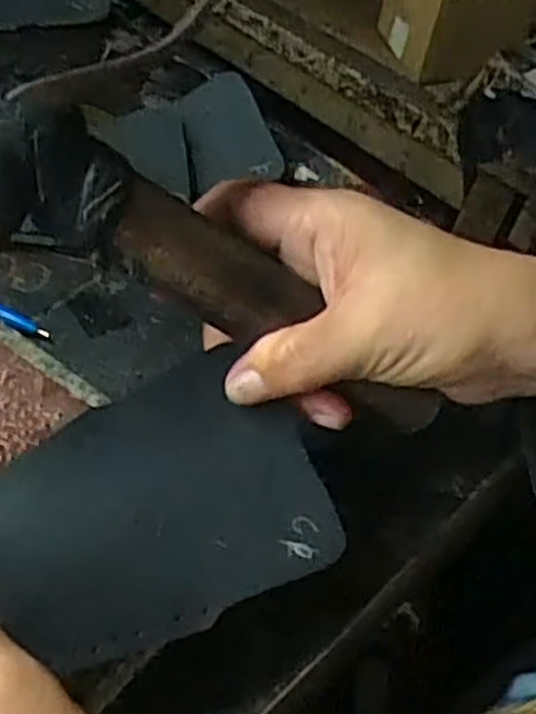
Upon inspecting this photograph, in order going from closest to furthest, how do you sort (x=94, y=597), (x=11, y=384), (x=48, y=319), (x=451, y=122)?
(x=94, y=597), (x=11, y=384), (x=48, y=319), (x=451, y=122)

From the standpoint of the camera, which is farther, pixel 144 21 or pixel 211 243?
pixel 144 21

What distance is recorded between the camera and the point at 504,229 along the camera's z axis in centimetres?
76.9

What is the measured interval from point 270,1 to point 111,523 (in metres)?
1.007

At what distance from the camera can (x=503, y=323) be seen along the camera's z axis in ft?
0.858

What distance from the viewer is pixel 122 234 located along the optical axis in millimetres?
247

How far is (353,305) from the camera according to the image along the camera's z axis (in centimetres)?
26.5

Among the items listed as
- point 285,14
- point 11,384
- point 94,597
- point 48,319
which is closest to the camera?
point 94,597

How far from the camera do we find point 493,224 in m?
0.773

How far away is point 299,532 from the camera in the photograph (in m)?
0.271

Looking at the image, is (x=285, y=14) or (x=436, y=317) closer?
(x=436, y=317)

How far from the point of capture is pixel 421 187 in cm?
103.4

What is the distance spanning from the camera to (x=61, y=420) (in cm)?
28.6

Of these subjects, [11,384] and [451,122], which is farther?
[451,122]

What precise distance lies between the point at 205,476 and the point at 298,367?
0.049 metres

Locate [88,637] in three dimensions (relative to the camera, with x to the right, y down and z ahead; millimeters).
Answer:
(-54, 85, 240)

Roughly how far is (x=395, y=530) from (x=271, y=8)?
3.153 ft

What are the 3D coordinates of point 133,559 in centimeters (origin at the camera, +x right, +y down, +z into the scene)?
(-4.3, 6.5, 25.6)

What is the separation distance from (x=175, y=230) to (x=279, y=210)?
0.132 ft

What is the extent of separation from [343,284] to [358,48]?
856 mm

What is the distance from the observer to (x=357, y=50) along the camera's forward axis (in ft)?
3.424

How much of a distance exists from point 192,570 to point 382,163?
2.888 ft

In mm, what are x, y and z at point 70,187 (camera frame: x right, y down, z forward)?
(-57, -49, 236)
